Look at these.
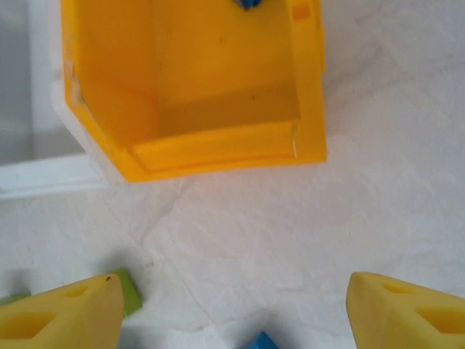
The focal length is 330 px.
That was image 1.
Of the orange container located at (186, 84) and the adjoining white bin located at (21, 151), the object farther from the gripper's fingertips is the adjoining white bin.
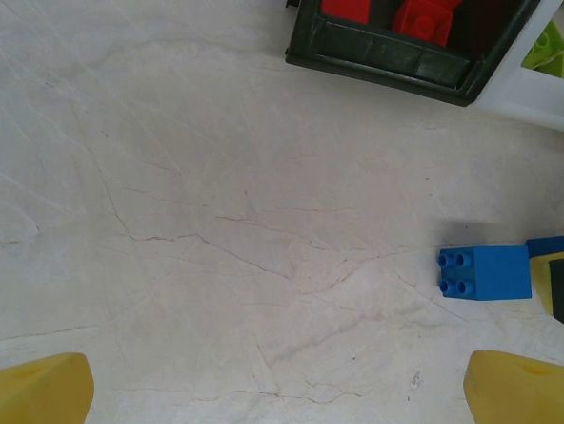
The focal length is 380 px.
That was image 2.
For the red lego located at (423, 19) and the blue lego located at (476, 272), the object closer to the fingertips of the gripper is the blue lego.
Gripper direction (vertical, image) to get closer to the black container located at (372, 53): up.
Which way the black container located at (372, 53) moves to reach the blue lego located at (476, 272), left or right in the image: right.
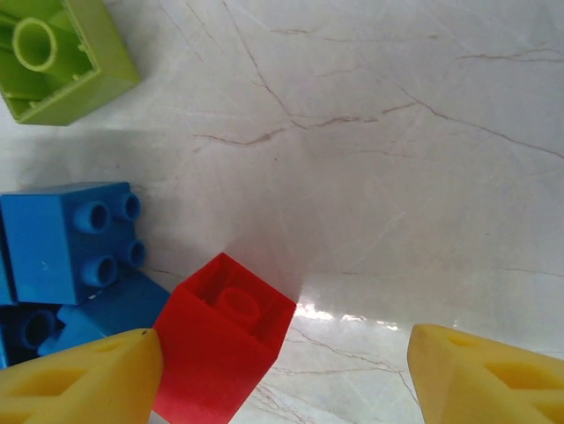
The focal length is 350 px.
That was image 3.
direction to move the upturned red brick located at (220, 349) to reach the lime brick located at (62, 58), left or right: left
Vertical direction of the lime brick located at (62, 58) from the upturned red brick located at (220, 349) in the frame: up
